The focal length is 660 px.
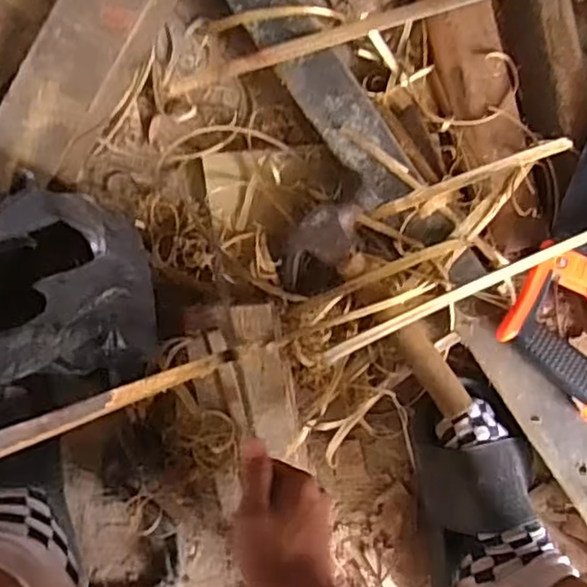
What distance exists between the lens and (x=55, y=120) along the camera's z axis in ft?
1.910

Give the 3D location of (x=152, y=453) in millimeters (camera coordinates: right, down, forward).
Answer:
(-131, 154, 652)

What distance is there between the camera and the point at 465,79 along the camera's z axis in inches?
23.49

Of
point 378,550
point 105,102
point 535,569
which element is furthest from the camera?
point 378,550

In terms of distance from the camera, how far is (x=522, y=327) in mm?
562

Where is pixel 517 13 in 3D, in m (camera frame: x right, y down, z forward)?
(0.208, -0.258, 0.598)

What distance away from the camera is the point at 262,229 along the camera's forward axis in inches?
23.99

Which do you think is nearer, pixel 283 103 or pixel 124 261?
pixel 124 261

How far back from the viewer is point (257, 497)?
0.488 metres

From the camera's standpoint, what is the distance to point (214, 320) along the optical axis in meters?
0.573

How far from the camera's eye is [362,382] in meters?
0.615

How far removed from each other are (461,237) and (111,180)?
1.083 ft

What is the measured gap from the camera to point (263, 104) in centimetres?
64.6

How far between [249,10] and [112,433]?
40.9 centimetres

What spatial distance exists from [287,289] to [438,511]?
0.259 meters

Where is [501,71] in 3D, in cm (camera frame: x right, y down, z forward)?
(19.2, -20.2, 59.3)

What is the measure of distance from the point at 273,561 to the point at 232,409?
14.7cm

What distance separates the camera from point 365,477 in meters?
0.664

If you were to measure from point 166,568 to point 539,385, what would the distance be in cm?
40.1

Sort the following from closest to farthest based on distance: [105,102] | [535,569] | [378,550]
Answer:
[535,569] < [105,102] < [378,550]

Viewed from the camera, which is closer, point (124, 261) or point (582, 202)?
point (124, 261)

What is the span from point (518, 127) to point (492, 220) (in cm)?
8.9
